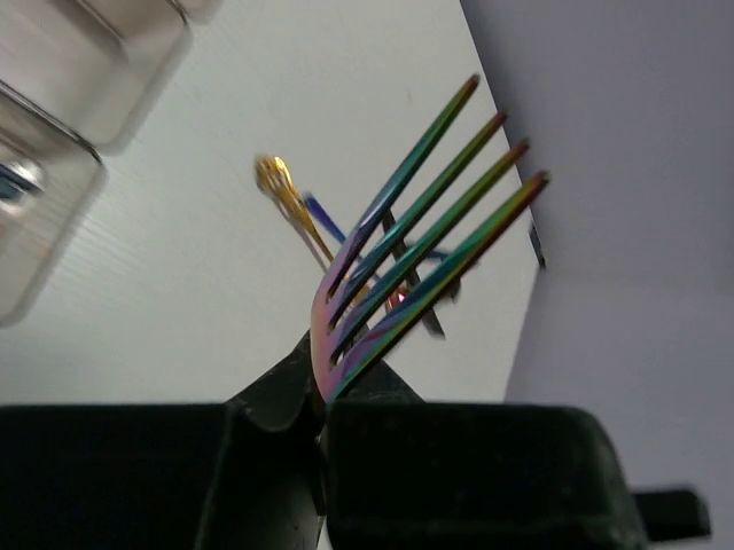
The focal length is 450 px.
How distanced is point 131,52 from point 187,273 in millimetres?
130

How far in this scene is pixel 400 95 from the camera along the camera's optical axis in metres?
0.456

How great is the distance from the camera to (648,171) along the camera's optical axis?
0.659m

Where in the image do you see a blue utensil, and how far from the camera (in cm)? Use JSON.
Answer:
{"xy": [327, 219], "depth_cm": 39.1}

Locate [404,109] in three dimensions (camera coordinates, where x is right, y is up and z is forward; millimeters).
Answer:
(47, 175, 463)

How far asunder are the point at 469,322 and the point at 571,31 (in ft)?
1.293

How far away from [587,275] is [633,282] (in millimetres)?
85

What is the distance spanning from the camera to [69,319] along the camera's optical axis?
23.8cm

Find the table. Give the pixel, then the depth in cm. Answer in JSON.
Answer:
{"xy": [173, 298], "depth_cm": 28.5}

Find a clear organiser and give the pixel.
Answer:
[69,103]

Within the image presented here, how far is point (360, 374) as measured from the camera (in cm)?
9.5

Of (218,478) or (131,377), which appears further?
(131,377)

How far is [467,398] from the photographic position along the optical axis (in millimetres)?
693

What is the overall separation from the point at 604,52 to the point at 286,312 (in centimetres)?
49.3

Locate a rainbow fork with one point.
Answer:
(435, 237)

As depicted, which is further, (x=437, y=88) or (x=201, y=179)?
(x=437, y=88)

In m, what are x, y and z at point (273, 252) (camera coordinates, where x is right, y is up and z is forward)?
(-0.065, 0.021, 0.347)

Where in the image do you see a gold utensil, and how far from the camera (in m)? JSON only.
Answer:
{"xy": [288, 201], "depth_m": 0.348}

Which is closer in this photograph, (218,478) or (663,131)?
(218,478)

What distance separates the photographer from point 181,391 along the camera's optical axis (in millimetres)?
298

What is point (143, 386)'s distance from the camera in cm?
27.6

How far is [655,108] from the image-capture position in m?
0.571
